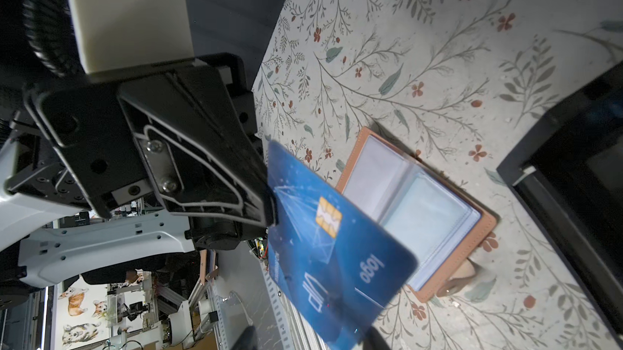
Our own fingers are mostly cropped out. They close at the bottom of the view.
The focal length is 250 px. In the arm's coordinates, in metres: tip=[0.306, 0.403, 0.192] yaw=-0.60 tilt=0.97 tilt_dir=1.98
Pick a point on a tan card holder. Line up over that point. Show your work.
Tan card holder: at (486, 223)
Spot straight below the gripper: (325, 337)
Gap right in the picture ≈ 0.003 m
Gap up in the picture ≈ 0.033 m
Picture right, in the arm's axes = (cos(yaw), sin(yaw)) = (cos(-0.60), sin(-0.60)) = (0.825, -0.565)
Picture up, in the arm's axes = (-sin(yaw), cos(yaw)) = (0.565, 0.825)
Move = gap right · picture right + gap up · picture up = 0.003 · (0.825, -0.565) + 0.033 · (0.565, 0.825) = (0.021, 0.026) m
New position = tip + move = (0.306, 0.403) + (0.021, 0.026) = (0.327, 0.429) m
Distance to move = √(0.021² + 0.026²) = 0.033 m
Already lined up (within 0.02 m)? 0.033 ≥ 0.02, so no
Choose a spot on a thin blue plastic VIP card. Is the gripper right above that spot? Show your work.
Thin blue plastic VIP card: at (340, 266)
Spot straight below the gripper: (325, 337)
Gap right in the picture ≈ 0.015 m
Gap up in the picture ≈ 0.031 m
Picture right, in the arm's axes = (cos(yaw), sin(yaw)) = (cos(-0.60), sin(-0.60)) = (0.825, -0.565)
Picture up, in the arm's axes = (-sin(yaw), cos(yaw)) = (0.565, 0.825)
Move = gap right · picture right + gap up · picture up = 0.015 · (0.825, -0.565) + 0.031 · (0.565, 0.825) = (0.030, 0.017) m
New position = tip + move = (0.306, 0.403) + (0.030, 0.017) = (0.336, 0.420) m
Distance to move = √(0.030² + 0.017²) = 0.034 m
Lined up (within 0.02 m)? 0.034 ≥ 0.02, so no
